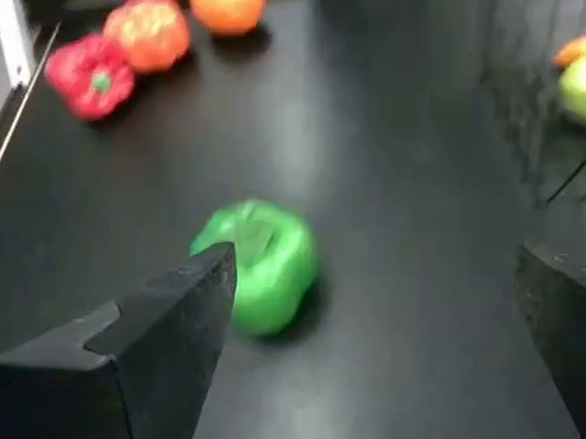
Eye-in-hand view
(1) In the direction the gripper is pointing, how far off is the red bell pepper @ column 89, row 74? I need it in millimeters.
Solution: Looks like 336 millimeters.
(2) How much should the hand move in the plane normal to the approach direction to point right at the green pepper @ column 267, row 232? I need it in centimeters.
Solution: Go 5.7 centimeters to the left and 6.1 centimeters down.
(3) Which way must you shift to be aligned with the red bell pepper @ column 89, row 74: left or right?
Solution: Left, that's it.
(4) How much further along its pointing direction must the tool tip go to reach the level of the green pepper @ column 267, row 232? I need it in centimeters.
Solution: The green pepper @ column 267, row 232 is 14.8 centimeters ahead.
